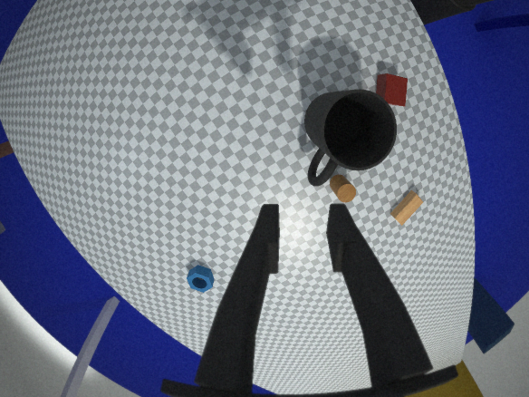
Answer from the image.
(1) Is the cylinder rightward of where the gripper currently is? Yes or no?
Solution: yes
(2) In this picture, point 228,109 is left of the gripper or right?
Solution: left
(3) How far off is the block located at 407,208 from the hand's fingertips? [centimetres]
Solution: 24.0 cm
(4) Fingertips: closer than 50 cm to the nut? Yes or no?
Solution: yes
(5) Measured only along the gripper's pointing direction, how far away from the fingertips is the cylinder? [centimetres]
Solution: 11.9 cm
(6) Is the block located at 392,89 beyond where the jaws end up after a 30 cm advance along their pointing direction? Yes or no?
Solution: no
